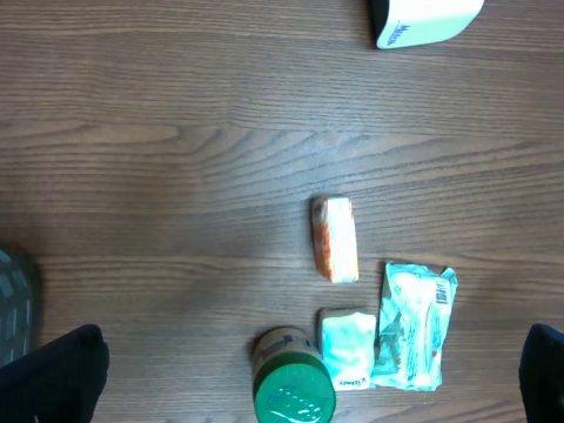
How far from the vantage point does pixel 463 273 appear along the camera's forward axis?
396mm

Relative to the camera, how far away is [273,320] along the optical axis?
1.245ft

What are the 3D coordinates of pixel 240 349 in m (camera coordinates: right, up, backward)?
(-0.041, -0.136, -0.378)

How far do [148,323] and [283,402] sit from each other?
0.504 ft

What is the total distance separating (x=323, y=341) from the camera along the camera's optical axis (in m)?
0.358

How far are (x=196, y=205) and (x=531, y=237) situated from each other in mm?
354

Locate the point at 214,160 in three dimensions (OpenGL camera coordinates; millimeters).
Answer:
(-64, 49, -367)

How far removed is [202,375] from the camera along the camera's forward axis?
0.375 meters

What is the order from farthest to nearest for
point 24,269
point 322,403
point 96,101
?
1. point 96,101
2. point 24,269
3. point 322,403

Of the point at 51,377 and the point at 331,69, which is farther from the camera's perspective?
the point at 331,69

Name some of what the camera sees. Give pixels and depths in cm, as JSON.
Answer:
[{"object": "teal pouch", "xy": [415, 323], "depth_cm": 36.3}]

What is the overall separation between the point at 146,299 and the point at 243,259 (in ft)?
0.327

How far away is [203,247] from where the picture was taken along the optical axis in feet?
1.212

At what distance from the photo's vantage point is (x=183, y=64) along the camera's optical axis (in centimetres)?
36.0

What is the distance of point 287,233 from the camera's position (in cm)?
37.7

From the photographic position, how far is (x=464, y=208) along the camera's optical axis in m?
0.393

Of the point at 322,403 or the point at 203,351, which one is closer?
the point at 322,403
